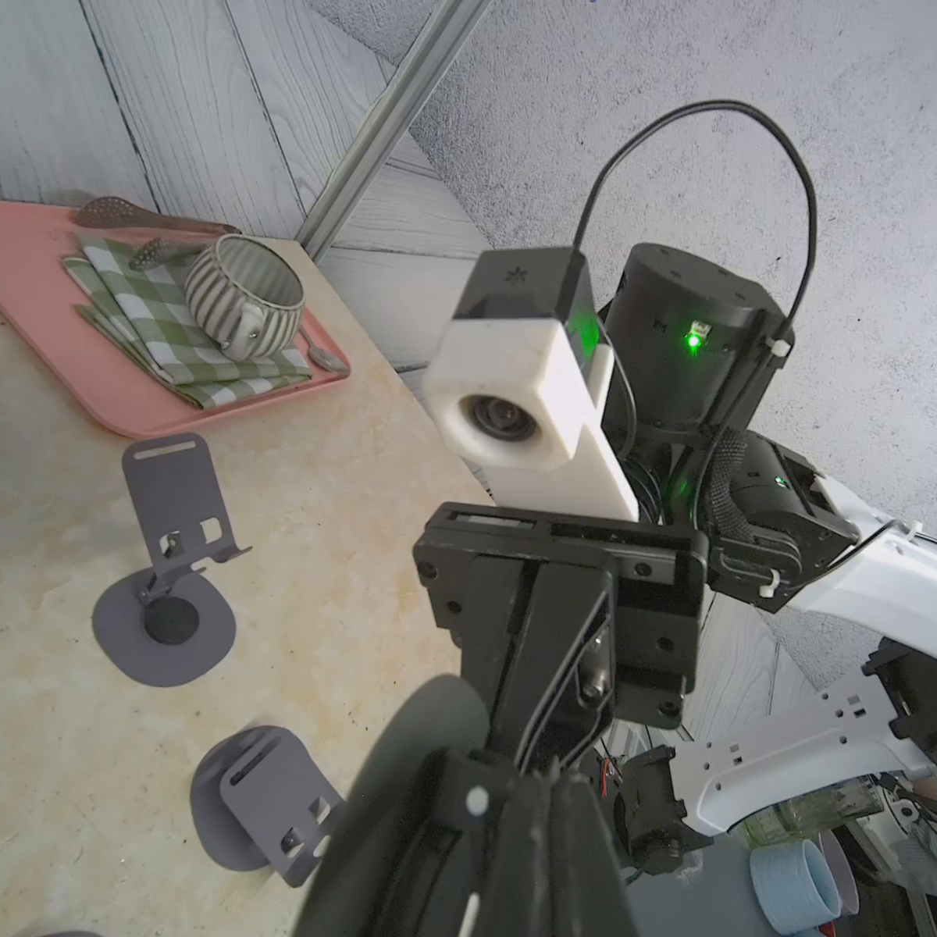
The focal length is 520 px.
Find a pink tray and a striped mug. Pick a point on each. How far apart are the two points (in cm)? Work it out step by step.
Pink tray: pixel (11, 242), depth ≈ 42.1 cm
Striped mug: pixel (245, 290), depth ≈ 47.6 cm
Gap across the image ≈ 15.7 cm
Depth gap = 47.6 − 42.1 = 5.5 cm
Distance = √(gap across the image² + depth gap²) = √(15.7² + 5.5²) = 16.6 cm
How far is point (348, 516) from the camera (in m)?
0.55
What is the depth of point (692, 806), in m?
0.45
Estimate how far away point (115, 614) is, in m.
0.35
